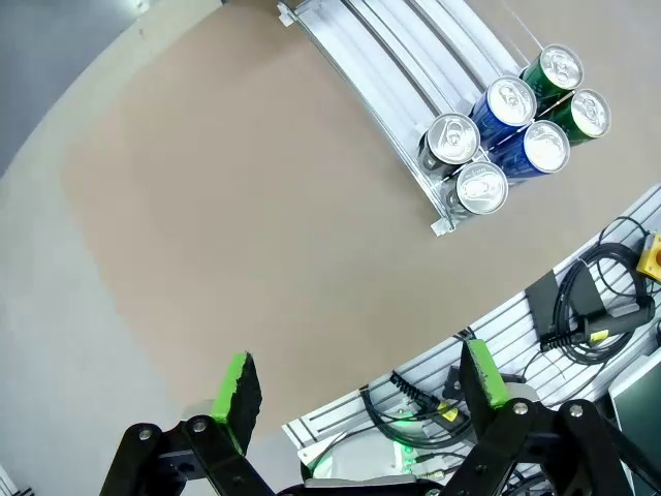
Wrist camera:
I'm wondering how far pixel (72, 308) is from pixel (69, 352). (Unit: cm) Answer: Around 18.8 centimeters, point to point.
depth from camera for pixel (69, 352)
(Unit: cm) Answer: It's 114.0 centimeters away.
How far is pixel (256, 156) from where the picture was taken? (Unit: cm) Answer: That's 50.4 centimeters.
